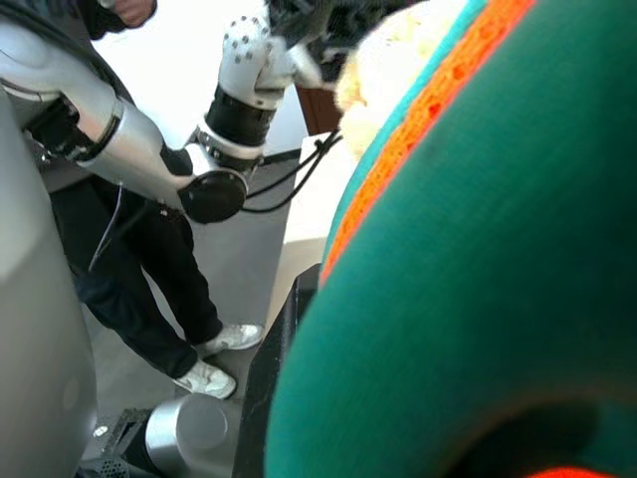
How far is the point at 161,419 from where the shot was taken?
35.2cm

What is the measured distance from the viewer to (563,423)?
2.52 inches

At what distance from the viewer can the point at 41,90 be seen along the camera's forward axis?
0.259m

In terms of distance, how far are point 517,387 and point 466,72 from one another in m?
0.048

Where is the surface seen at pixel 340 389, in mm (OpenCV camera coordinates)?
(4, 22, 57)

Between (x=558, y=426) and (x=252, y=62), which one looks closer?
(x=558, y=426)

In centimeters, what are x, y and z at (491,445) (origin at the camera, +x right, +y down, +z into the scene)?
(2.9, 3.4, 6.4)

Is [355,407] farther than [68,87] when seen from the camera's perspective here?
No

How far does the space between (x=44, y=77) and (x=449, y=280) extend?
307 millimetres

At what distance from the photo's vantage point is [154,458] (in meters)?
0.340

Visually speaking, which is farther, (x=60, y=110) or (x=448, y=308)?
(x=60, y=110)

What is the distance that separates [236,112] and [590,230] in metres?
0.318

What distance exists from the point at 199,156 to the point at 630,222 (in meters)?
0.345

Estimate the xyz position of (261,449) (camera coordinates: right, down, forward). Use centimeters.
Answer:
(-0.9, 3.7, 6.8)

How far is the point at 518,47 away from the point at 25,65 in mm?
303

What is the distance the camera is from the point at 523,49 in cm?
4.9

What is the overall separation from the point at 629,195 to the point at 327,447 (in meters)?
0.052

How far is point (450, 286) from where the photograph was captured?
5.3 cm

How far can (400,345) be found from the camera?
0.180ft

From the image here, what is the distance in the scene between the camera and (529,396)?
0.205 ft

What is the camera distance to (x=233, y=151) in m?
0.353
